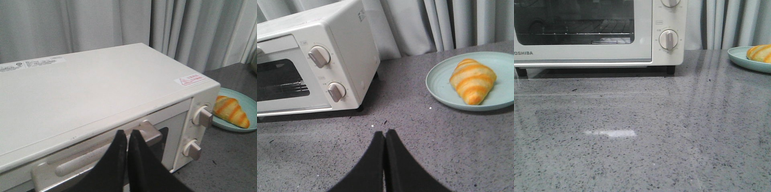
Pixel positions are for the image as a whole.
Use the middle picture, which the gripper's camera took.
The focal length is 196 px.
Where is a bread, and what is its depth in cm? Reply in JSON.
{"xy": [472, 81], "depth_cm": 36.1}
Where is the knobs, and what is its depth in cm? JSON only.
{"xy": [319, 56], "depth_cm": 34.4}
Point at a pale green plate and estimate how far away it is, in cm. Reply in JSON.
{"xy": [439, 86], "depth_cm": 44.1}
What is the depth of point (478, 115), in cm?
34.6
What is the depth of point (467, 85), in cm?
36.4
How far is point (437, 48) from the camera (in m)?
0.602
